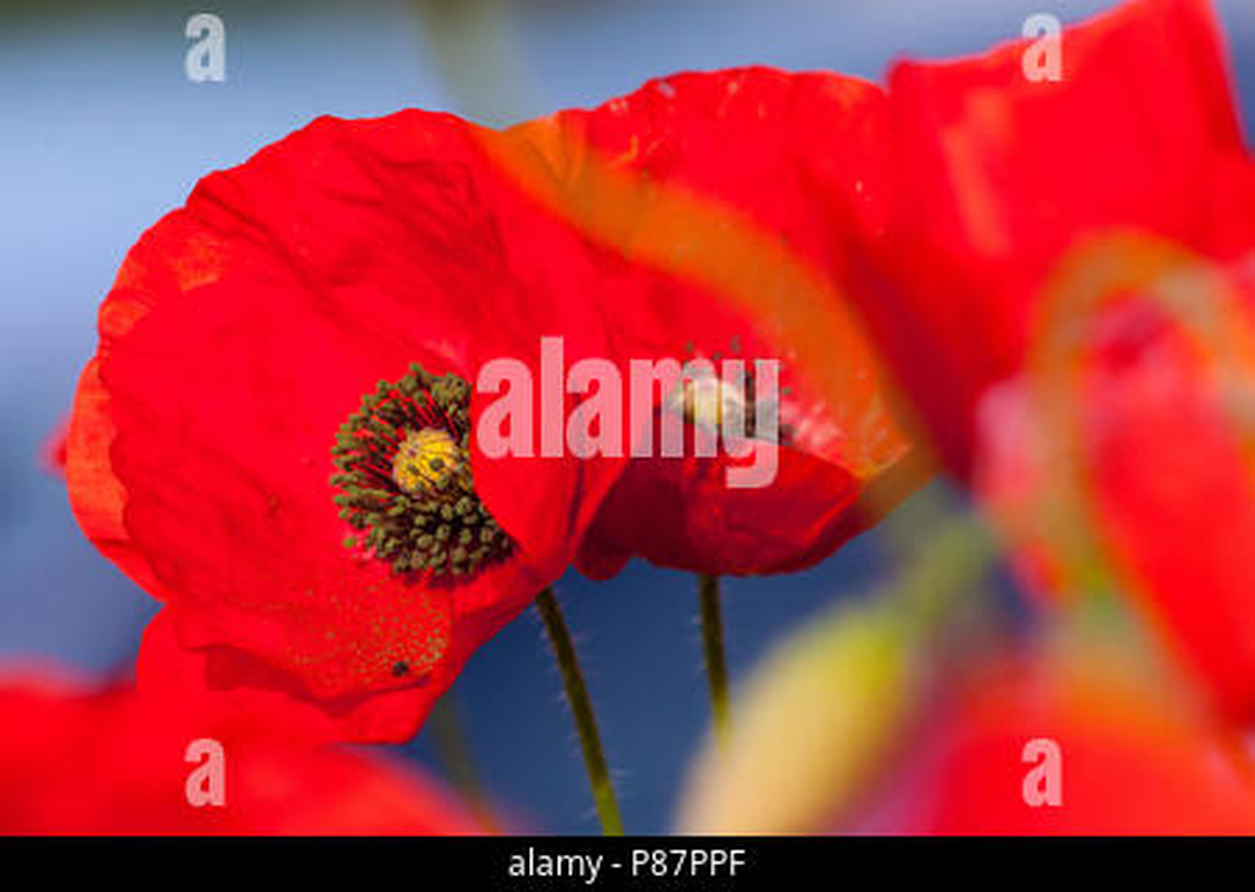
Pixel [522, 762] is at a depth of 24.6 centimeters.
The ring of dark stamens at [419, 511] has a depth from the camera of 22.6 centimeters.
Relative to the camera, the red poppy flower at [336, 419] sits at a depth of 23.3 centimeters.
The poppy stem at [581, 712] and pixel [347, 528] are 3.3 centimeters apart.
Of pixel [1147, 444] and pixel [347, 528], the one in front from the camera's view is pixel [1147, 444].
Looking through the camera, the poppy stem at [581, 712] is about 21.8 centimeters away.
